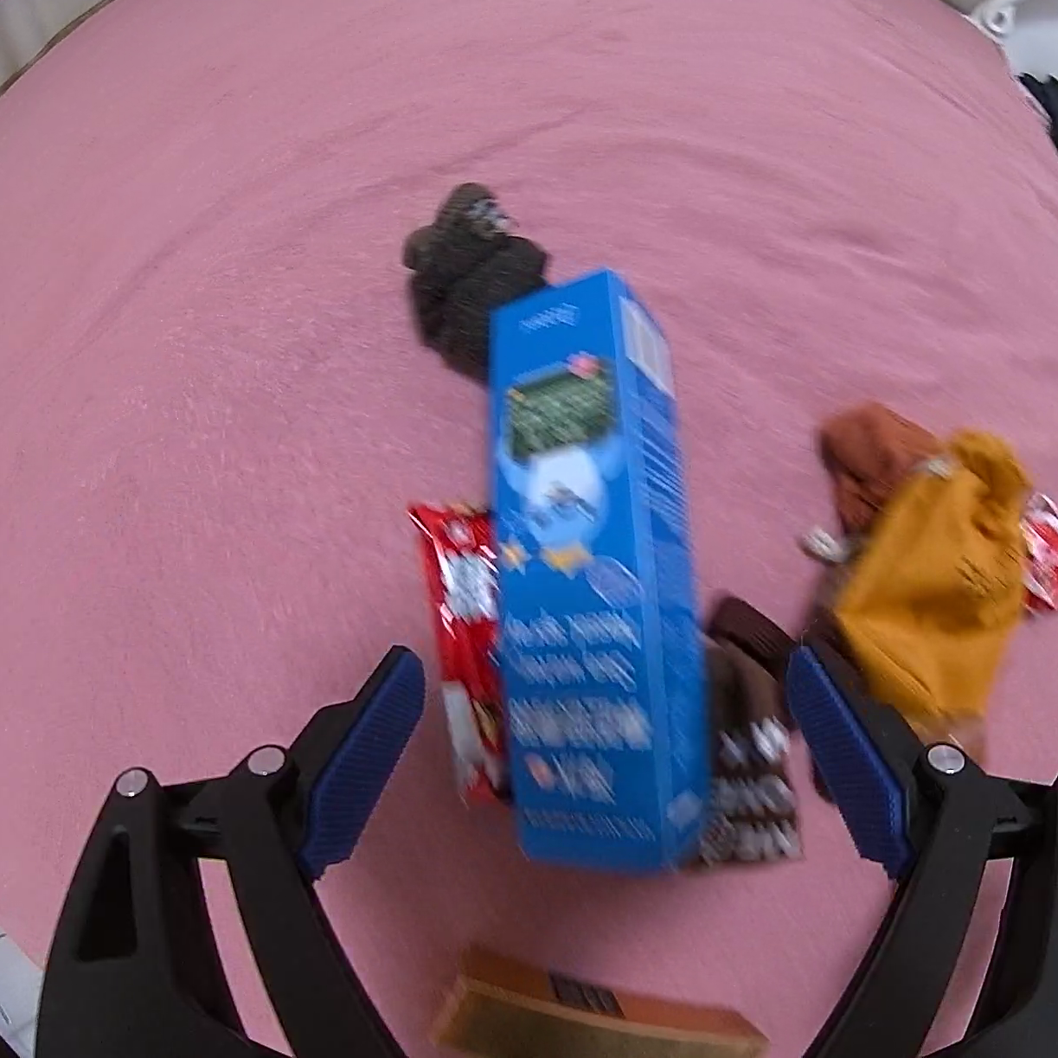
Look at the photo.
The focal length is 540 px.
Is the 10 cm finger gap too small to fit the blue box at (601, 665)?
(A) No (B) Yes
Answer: (A) No
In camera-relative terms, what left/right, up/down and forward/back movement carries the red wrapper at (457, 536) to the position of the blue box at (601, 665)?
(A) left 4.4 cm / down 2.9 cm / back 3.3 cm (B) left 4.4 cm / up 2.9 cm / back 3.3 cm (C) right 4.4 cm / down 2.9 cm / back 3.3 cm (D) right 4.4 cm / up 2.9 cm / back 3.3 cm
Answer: (C) right 4.4 cm / down 2.9 cm / back 3.3 cm
